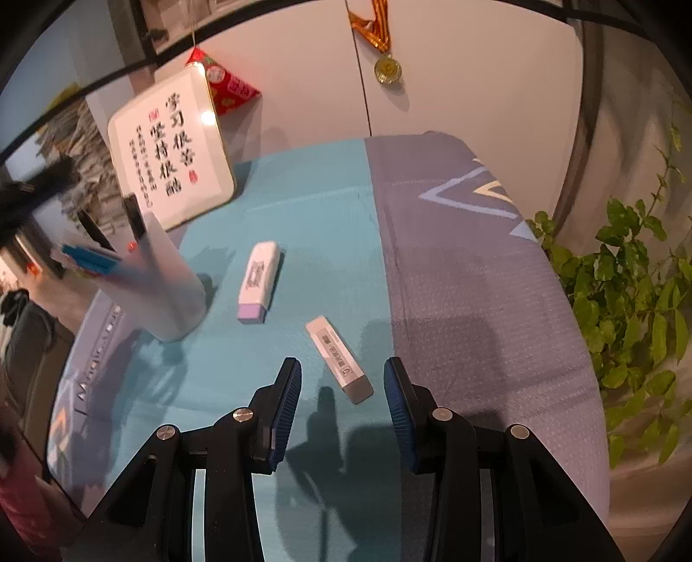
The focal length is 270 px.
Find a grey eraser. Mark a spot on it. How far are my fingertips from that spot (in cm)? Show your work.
Where the fingertips would meet: pixel (345, 368), depth ≈ 12.9 cm
Grey eraser: pixel (340, 359), depth ≈ 16.0 cm
Ahead = object depth - fingertip depth = 16.0 - 12.9 = 3.1 cm
Right of the fingertips ≈ -0.3 cm
Down from the fingertips ≈ 0.3 cm
Straight-line distance = √(ahead² + right² + down²) = √(3.1² + (-0.3)² + 0.3²) = 3.1 cm
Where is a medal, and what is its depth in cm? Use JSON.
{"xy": [388, 69], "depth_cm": 38.5}
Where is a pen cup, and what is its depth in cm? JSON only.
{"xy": [173, 298], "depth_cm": 18.0}
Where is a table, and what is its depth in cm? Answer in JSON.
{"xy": [329, 190], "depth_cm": 29.9}
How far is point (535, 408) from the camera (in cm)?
12.2
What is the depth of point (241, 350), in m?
0.188
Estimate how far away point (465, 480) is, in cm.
4.8
